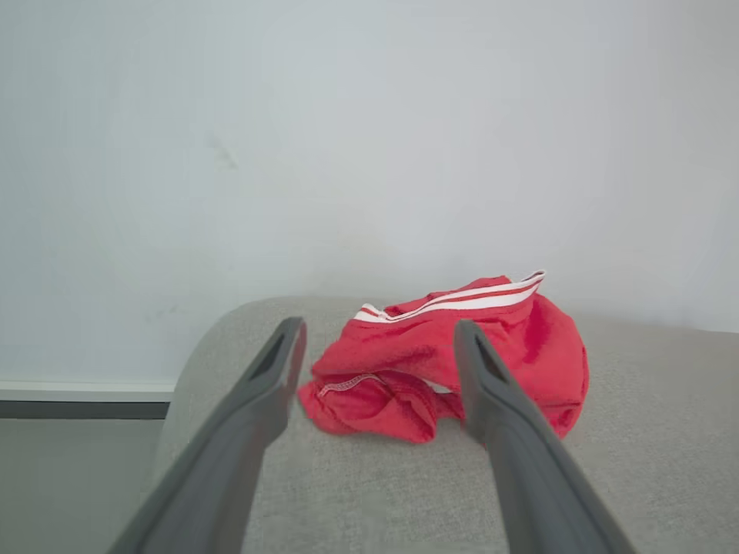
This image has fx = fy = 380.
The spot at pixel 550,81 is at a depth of 467mm.
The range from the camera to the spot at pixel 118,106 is 393mm.
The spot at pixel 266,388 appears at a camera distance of 83mm.
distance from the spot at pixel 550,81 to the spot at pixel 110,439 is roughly 781mm
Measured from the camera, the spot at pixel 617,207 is 577mm away.
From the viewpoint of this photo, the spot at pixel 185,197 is 448mm away.
